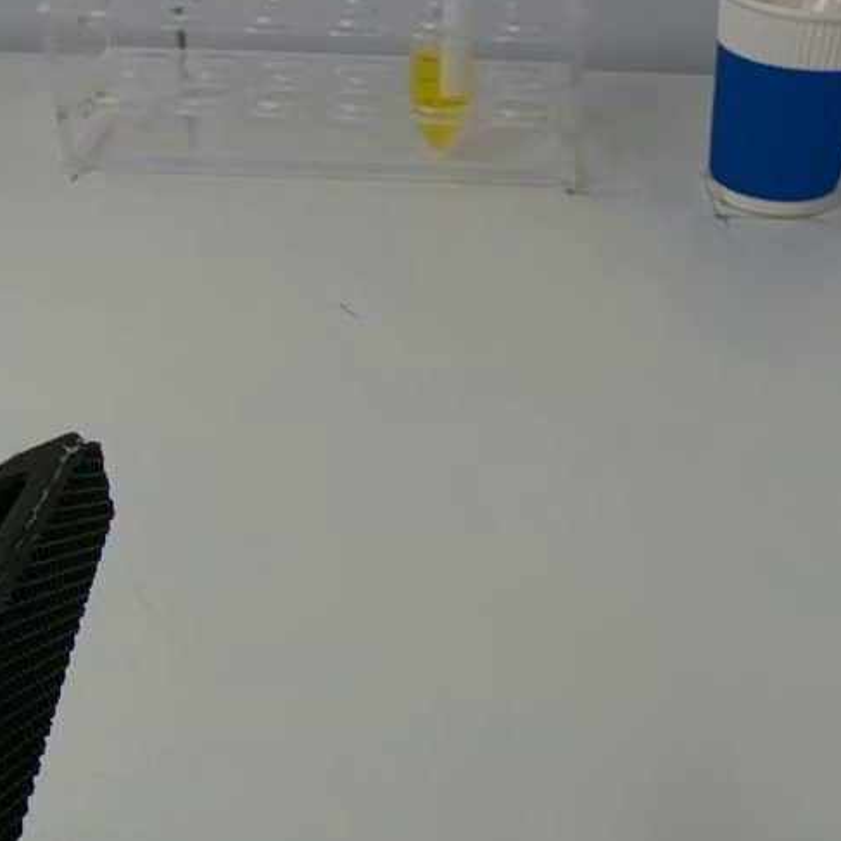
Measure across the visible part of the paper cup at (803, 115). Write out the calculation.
True span ≈ 8.8 cm
Endpoints: (796, 215), (811, 10)
Span in pixels = √((811 - 796)² + (215 - 10)²) = 206 px
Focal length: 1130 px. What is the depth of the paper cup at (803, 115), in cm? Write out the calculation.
Distance from the camera = focal length · true span / span in pixels = 1130 · 8.8 / 206 = 48.3 cm
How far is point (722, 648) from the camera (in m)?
0.299
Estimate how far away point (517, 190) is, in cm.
51.6
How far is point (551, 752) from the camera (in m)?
0.270
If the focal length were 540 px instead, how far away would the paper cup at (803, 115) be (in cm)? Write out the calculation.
Distance from the camera = focal length · true span / span in pixels = 540 · 8.8 / 206 = 23.1 cm
